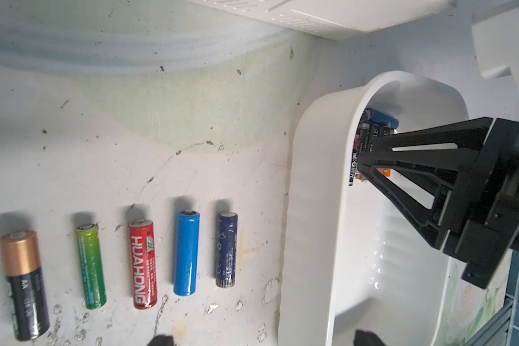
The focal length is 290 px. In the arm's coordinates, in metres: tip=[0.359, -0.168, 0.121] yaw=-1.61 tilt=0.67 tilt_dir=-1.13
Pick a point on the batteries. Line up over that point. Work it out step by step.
Batteries: pixel (142, 263)
Spot straight below the gripper: (163, 228)
Gap right in the picture: about -0.016 m
Gap up in the picture: about -0.013 m
Picture right, in the arm's axes = (cos(yaw), sin(yaw)) = (cos(-1.61), sin(-1.61)) = (-0.039, -0.999)
Picture up, in the arm's axes = (-sin(yaw), cos(yaw)) = (0.999, -0.039)
Move = gap right * picture right + gap up * picture up = -0.016 * (-0.039, -0.999) + (-0.013) * (0.999, -0.039) = (-0.012, 0.016) m
New position = tip + move = (0.359, -0.168) + (-0.012, 0.016) = (0.347, -0.152) m
Length of the move = sqrt((-0.012)^2 + 0.016^2) = 0.02000 m
Lined up already (within 0.02 m)? 0.02000 >= 0.02, so no
